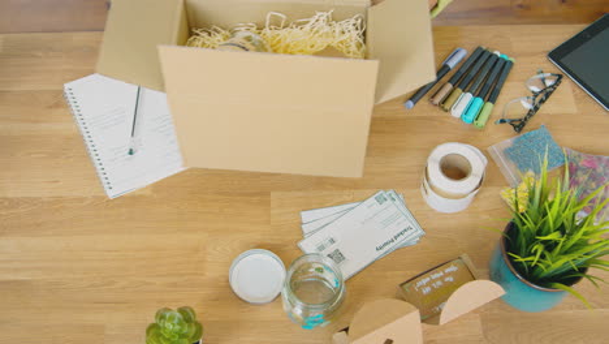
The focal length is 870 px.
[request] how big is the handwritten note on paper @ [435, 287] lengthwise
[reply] 0.4ft
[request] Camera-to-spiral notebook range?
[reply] 5.0ft
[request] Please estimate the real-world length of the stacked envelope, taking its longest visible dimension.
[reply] 0.6ft
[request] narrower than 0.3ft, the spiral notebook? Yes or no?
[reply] No
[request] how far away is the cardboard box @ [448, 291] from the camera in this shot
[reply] 4.5ft
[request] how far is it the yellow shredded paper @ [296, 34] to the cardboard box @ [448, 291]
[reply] 1.6ft
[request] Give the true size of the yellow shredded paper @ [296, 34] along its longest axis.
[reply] 1.0ft
